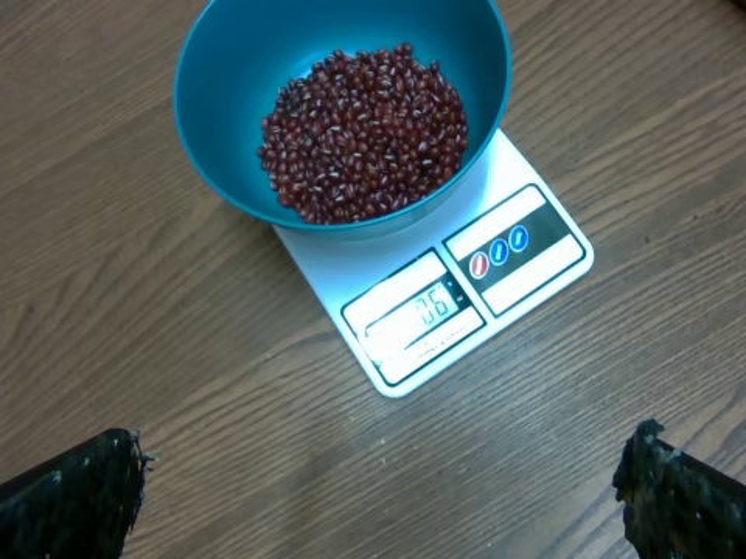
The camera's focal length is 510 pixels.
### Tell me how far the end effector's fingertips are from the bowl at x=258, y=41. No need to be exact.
around 276mm

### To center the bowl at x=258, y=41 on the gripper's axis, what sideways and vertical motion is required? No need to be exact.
left by 76mm and up by 69mm

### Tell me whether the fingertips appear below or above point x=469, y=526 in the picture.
above

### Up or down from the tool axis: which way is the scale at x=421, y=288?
down

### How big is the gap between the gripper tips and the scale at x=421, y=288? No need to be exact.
around 207mm

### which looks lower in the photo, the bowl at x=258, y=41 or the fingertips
the fingertips

